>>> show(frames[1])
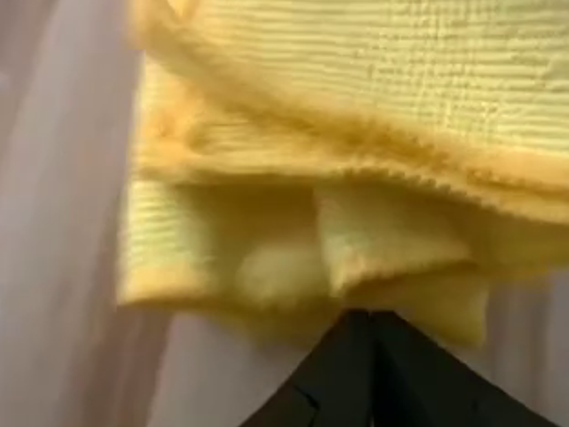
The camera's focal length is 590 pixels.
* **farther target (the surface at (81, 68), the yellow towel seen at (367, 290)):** surface at (81, 68)
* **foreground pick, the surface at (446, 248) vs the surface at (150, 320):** surface at (446, 248)
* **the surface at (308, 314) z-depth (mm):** 109
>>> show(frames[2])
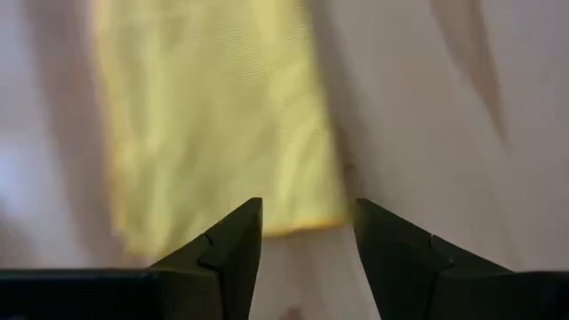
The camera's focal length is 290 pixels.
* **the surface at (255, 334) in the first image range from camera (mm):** 123
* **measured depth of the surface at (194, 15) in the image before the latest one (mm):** 103
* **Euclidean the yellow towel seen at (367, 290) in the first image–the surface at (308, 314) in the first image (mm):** 15
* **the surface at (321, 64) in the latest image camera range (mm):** 186
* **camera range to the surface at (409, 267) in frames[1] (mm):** 94
